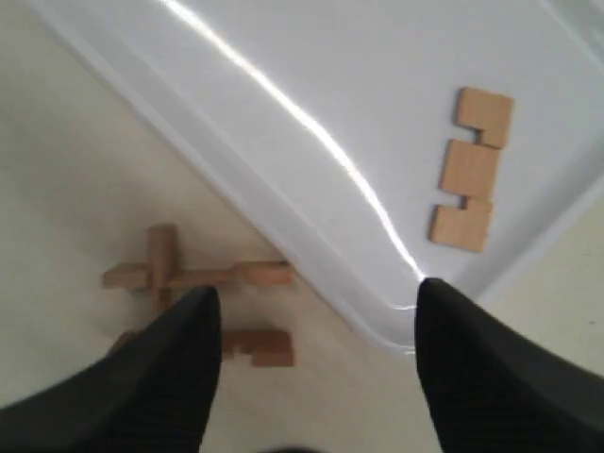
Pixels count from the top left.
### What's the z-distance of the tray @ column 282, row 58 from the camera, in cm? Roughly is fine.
21

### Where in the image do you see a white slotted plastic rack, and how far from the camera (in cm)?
Not in the image

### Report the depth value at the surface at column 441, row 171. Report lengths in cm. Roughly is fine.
22

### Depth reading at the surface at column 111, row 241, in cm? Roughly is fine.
21

